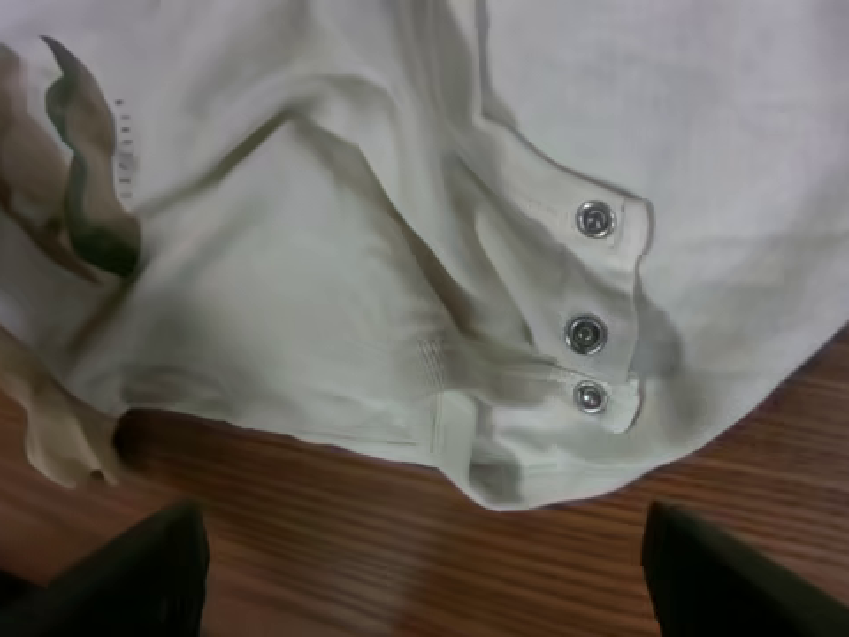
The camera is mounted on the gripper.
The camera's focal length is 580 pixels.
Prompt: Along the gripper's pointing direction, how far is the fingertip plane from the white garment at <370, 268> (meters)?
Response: 0.087 m

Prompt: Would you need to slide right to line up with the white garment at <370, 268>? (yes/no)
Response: no

